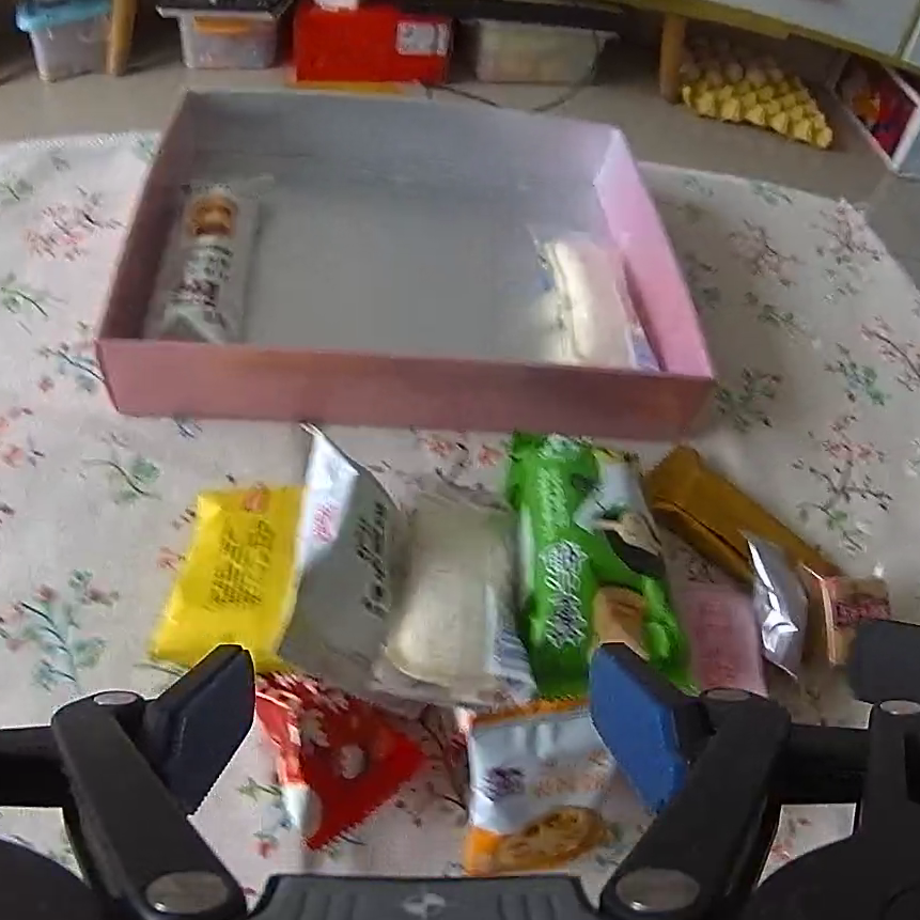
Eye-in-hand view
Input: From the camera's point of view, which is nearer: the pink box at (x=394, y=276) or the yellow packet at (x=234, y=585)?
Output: yellow packet
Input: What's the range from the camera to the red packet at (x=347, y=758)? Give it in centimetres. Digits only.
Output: 22.8
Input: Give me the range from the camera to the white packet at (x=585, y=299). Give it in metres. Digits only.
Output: 0.357
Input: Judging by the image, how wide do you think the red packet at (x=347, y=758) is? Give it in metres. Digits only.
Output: 0.036
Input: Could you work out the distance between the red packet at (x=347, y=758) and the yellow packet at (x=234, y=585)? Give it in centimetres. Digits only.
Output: 6.3
